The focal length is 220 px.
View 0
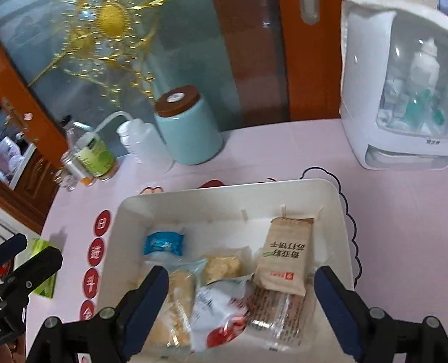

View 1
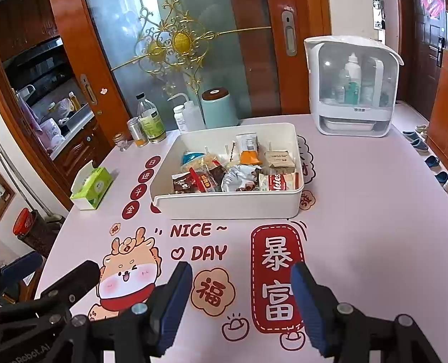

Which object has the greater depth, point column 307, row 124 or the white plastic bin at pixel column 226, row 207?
Point column 307, row 124
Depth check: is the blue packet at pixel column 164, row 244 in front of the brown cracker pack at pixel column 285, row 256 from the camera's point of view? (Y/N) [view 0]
N
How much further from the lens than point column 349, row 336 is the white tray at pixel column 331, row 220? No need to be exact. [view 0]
19 centimeters
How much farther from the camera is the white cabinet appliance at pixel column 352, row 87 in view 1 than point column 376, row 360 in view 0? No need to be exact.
44 centimeters
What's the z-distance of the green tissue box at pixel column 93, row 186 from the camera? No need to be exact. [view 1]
57 centimeters
